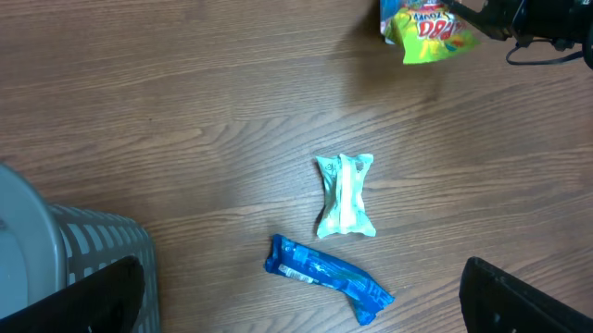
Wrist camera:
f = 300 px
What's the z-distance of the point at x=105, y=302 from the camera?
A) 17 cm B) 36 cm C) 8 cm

C)

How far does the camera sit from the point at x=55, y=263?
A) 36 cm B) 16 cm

B)

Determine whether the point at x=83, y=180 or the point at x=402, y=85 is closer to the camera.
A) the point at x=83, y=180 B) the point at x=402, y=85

A)

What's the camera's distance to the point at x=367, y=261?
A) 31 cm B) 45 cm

B)

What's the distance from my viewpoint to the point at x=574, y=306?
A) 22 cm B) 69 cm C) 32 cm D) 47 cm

D)

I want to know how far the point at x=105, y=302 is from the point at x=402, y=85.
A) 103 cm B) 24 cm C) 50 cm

C)

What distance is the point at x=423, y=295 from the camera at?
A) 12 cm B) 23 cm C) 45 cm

C)

